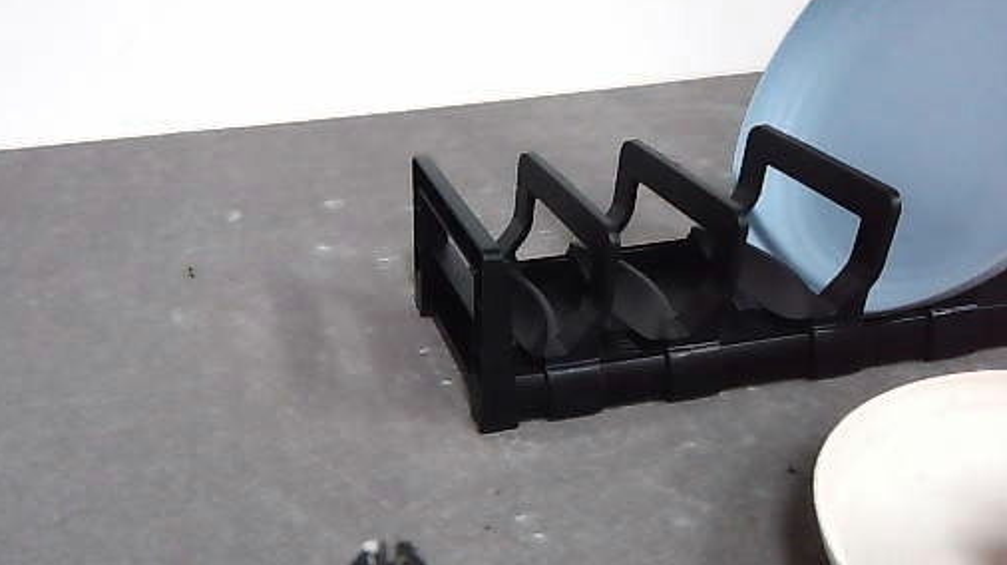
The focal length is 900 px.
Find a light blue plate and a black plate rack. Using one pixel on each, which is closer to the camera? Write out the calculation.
Light blue plate: pixel (886, 76), depth ≈ 42.5 cm
Black plate rack: pixel (592, 329), depth ≈ 36.3 cm
Compare the depths: 36.3 < 42.5
Answer: black plate rack
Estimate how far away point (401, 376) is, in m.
0.40
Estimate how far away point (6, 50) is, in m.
0.68
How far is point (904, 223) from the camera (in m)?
0.40
